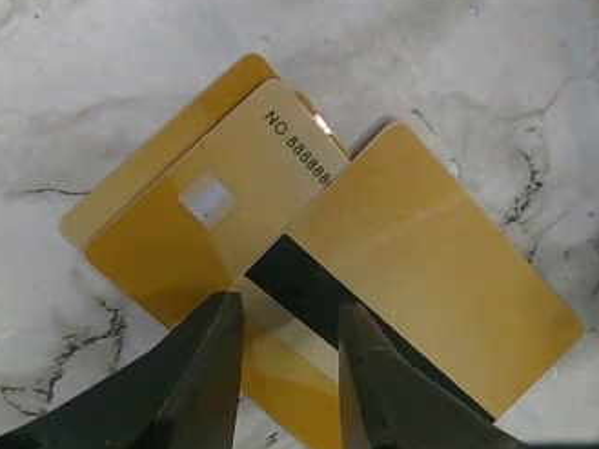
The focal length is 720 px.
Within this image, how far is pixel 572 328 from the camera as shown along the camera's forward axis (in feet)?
0.62

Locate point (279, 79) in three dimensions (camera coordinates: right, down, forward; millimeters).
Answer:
(-4, -29, 145)

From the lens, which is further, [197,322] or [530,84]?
[530,84]

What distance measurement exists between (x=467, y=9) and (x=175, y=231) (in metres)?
0.08

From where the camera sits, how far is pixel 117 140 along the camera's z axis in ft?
0.47

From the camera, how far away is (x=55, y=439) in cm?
7.7

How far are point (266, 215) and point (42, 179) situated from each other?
46 mm

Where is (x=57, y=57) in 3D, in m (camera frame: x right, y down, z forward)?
(-0.045, -0.031, 0.133)

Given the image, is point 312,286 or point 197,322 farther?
point 312,286

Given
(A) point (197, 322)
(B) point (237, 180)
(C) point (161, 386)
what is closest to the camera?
(C) point (161, 386)

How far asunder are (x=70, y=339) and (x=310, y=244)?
5.6 cm

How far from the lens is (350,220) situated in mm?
159

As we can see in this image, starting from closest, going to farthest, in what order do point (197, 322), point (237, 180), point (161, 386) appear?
point (161, 386), point (197, 322), point (237, 180)

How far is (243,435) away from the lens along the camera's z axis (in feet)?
0.57

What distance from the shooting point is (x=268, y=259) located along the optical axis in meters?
0.16

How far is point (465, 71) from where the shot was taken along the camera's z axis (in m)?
0.16

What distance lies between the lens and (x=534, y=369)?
7.48 inches

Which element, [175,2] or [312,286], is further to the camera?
[312,286]

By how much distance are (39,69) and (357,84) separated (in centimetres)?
6.3

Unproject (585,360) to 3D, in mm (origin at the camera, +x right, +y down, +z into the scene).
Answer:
(80, 38, 198)

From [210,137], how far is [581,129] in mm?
90

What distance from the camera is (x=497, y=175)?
0.17 m

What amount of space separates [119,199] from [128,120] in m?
0.02
